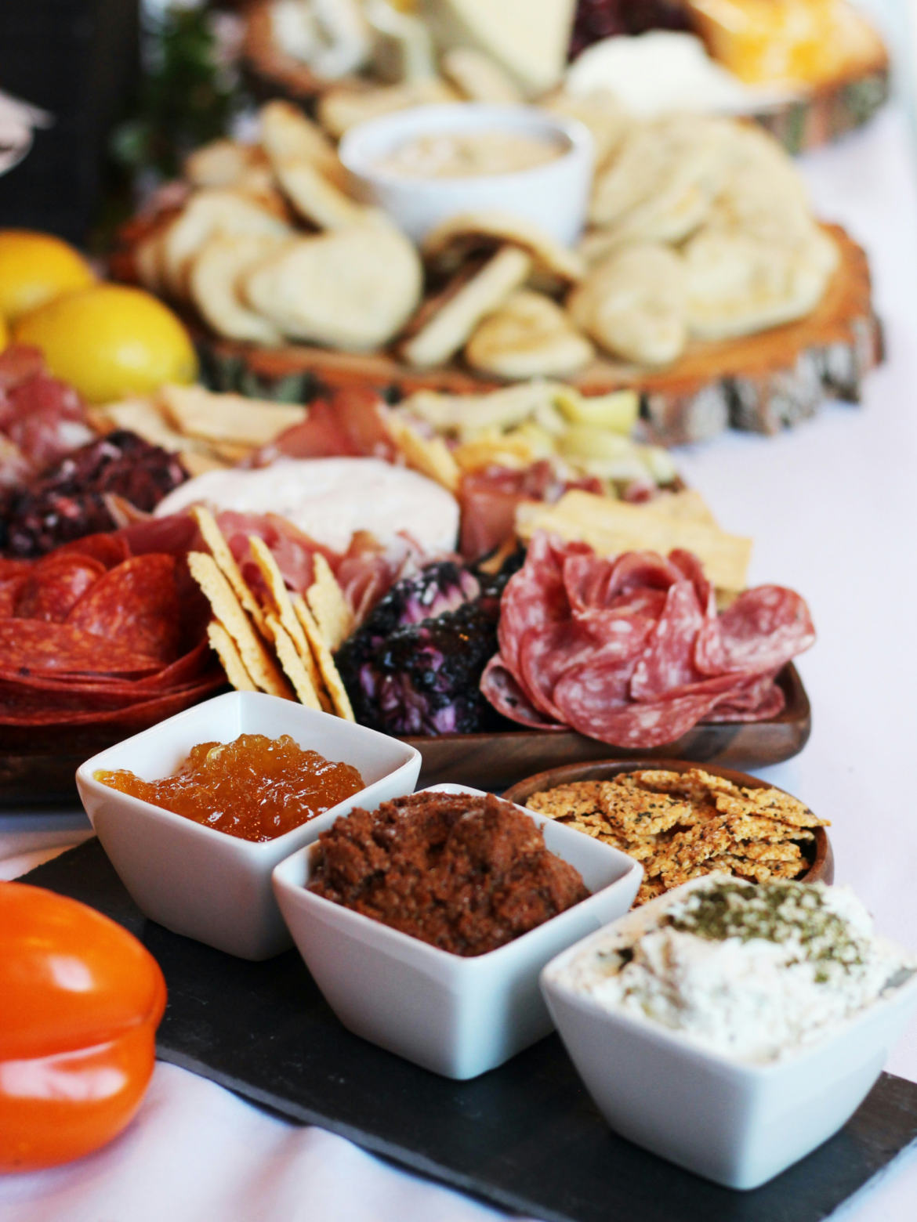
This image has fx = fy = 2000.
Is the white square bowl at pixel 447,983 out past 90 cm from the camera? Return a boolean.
False
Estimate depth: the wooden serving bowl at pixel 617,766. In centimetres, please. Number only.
60.4
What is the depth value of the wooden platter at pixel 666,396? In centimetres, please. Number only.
91.5
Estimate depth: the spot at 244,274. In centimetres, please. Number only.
96.4
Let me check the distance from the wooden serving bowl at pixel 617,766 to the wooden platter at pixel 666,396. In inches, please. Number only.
13.7
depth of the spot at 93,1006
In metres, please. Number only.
0.483
